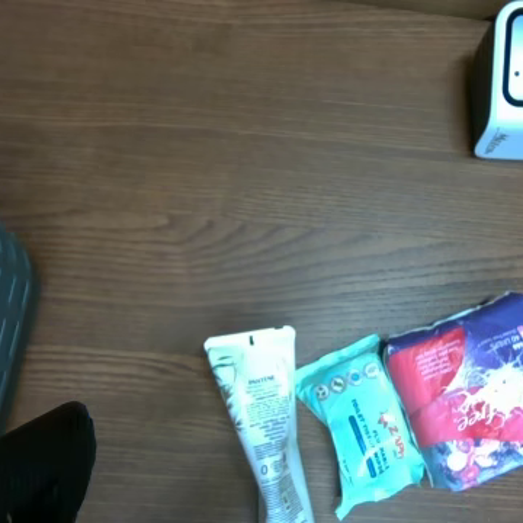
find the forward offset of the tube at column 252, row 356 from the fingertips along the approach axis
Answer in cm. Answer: Roughly 23.2 centimeters.
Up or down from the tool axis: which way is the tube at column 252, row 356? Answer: To aim directly at the tube at column 252, row 356, the end effector must shift, in its own frame, down.
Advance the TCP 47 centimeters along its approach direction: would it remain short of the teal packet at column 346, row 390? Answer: no
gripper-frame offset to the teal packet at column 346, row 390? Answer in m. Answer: Move 0.011 meters to the right, 0.189 meters down and 0.229 meters forward.
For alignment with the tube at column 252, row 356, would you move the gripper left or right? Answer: The answer is left.
